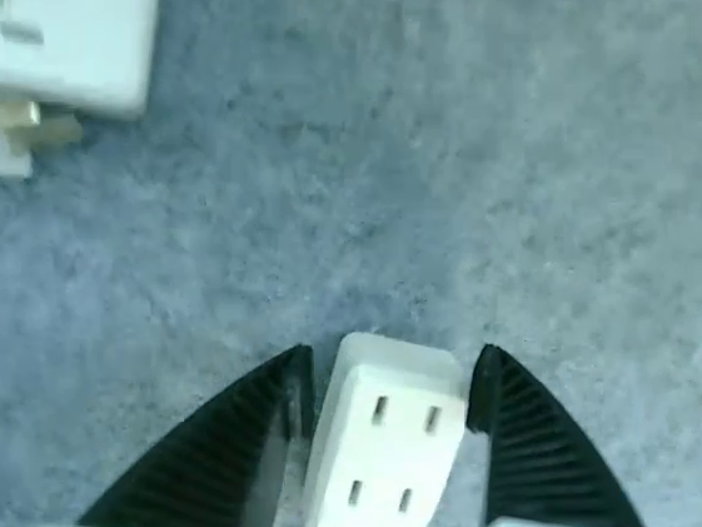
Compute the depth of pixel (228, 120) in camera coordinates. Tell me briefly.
It's 12.6 cm away.

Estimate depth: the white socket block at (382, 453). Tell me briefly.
The white socket block at (382, 453) sits about 12.5 cm away.

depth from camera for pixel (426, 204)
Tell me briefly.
Approximately 13.3 cm.

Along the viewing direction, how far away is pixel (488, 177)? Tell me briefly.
About 13.3 cm.

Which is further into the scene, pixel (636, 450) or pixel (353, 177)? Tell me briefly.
Pixel (636, 450) is further away.

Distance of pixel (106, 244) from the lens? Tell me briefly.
That's 13.1 cm.

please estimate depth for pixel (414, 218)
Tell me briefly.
It's 13.4 cm away.

